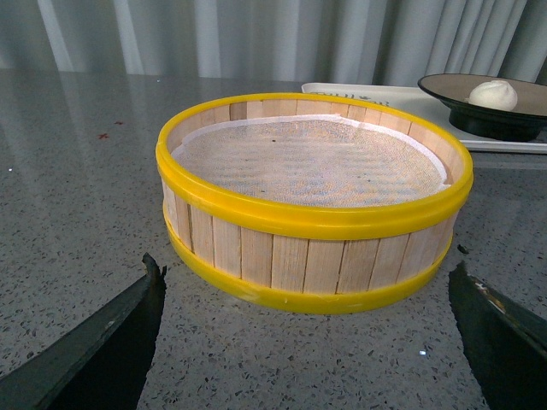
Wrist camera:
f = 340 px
Query: how far do I still have to push forward to be even with the plate located at <521, 124>
A rough figure will do.
Result: 33 centimeters
Query: Which way should I jog the tool to line it up with the plate located at <521, 124>, left or right?
Result: right
